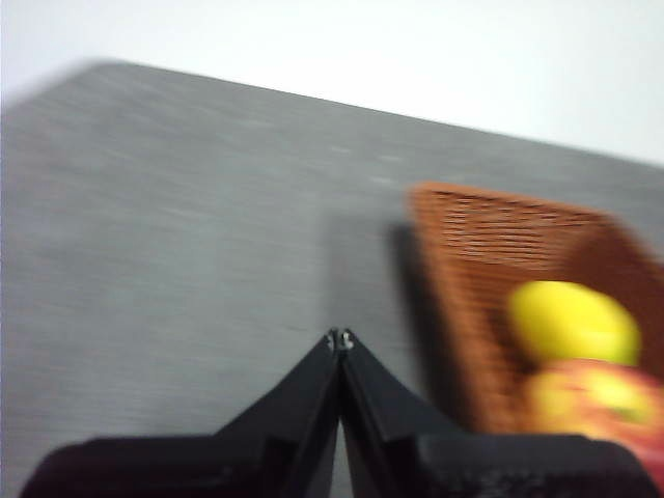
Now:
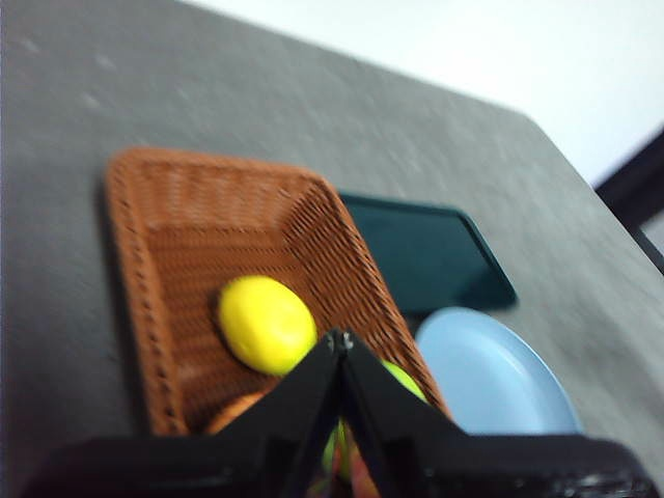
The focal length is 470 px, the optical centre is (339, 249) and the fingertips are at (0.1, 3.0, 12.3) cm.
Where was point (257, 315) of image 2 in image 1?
[561, 310]
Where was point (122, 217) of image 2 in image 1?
[425, 233]
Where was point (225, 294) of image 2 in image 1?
[518, 300]
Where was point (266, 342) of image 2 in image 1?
[574, 337]
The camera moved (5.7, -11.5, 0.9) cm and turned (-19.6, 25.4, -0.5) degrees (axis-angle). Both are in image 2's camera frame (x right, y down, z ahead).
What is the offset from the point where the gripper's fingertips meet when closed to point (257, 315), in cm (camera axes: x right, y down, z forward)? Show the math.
Match in image 1: (561, 310)
Lens distortion: small
Without the rotation = (561, 310) rotated by (19.6, -25.4, 0.5) degrees = (338, 148)
Shift in y = 148 - 315 = -167 px
Pixels from centre = 148 - 249 = -101 px
Depth = (focal length · move down - pixels from centre · move ahead) / shift = (470 · (-11.5) - (-101) · 0.9) / (-167) = (-5405 - (-90.9)) / (-167) = -5314.1 / (-167) = 31.8 cm
Right of the camera = (x - centre x) · depth / focal length = (257 - 339) · 31.8 / 470 = -5.5 cm
Down from the camera = (y - centre y) · depth / focal length = (315 - 249) · 31.8 / 470 = 4.5 cm
Offset = (right, down, depth) - fingertips = (-5.5, 4.5, 31.8) - (0.1, 3.0, 12.3) = (-5.6, 1.5, 19.5) cm
Would closing now pinch that exact spot? no
